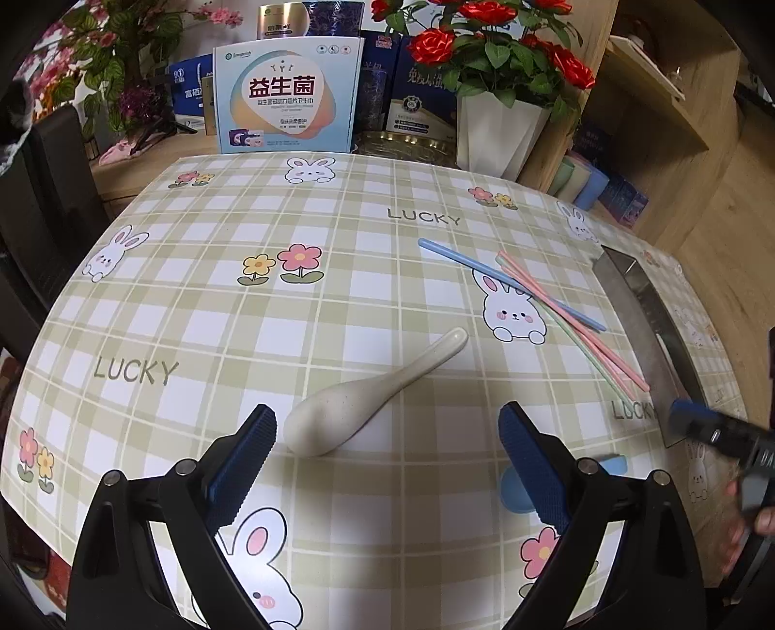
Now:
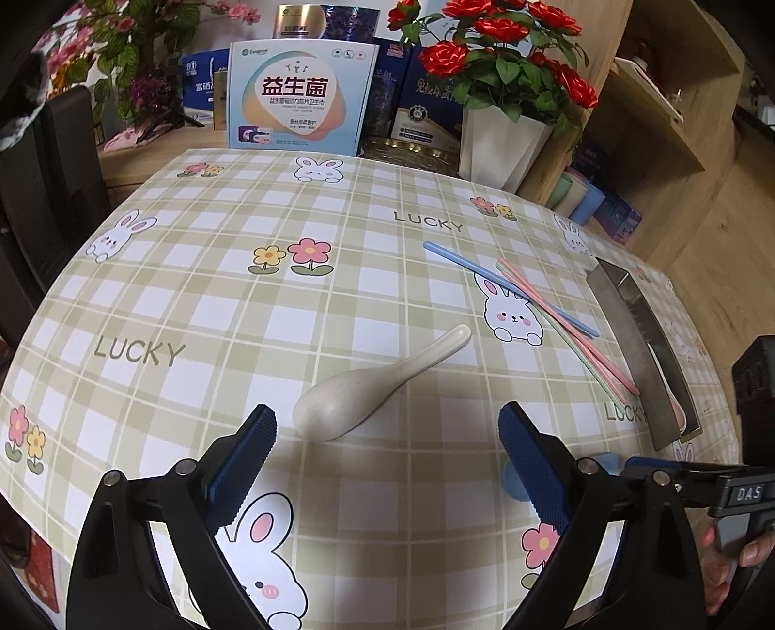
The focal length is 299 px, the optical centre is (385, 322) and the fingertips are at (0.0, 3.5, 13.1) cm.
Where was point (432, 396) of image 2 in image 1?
[427, 404]
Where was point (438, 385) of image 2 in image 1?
[434, 392]
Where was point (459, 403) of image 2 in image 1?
[456, 411]
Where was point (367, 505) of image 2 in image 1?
[360, 519]
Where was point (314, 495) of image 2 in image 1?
[306, 510]
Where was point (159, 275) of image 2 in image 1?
[151, 292]
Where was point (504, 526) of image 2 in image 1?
[502, 536]
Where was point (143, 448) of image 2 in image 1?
[143, 465]
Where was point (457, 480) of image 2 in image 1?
[452, 492]
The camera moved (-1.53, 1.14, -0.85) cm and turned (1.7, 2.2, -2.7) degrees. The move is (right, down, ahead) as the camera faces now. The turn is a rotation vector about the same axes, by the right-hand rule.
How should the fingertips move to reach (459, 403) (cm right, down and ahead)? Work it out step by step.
Same point in image 1: (456, 411)
Lens distortion: small
With the camera's turn undone = (456, 411) rotated by (-1.7, -2.2, 2.7) degrees = (440, 423)
Shift in y = 423 - 403 = 20 px
Pixels from centre = 423 - 322 = 101 px
Depth = (focal length * move down - pixels from centre * move ahead) / shift = (299 * 1.14 - 101 * (-0.85)) / 20 = (340.86 - (-85.85)) / 20 = 426.71 / 20 = 21.3 cm
Right of the camera ~ 5.6 cm
Down from the camera ~ 6.1 cm
Offset = (right, down, depth) - fingertips = (5.6, 6.1, 21.3) - (0.0, 3.5, 13.1) = (5.6, 2.6, 8.2) cm
Would the fingertips close on that exact spot? no
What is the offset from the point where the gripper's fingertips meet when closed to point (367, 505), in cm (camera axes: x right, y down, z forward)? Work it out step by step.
Same point in image 1: (360, 519)
Lens distortion: too large to triangulate
Estimated depth ~ 15.1 cm
Right of the camera ~ -1.0 cm
Down from the camera ~ 10.7 cm
Offset = (right, down, depth) - fingertips = (-1.0, 10.7, 15.1) - (0.0, 3.5, 13.1) = (-1.0, 7.2, 2.0) cm
Would the fingertips close on that exact spot? no
